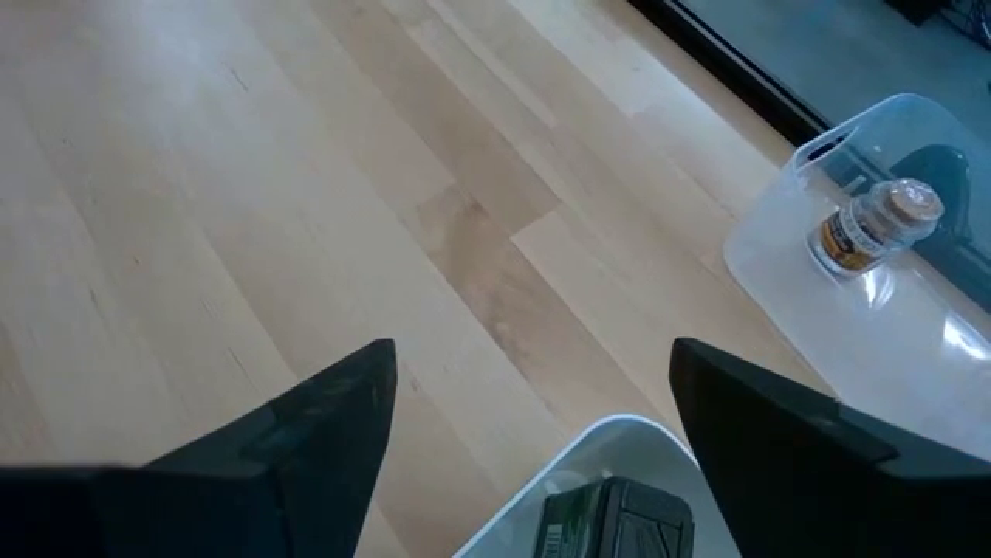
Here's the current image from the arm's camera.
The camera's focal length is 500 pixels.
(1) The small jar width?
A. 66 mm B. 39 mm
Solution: B
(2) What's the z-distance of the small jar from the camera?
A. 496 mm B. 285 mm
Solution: B
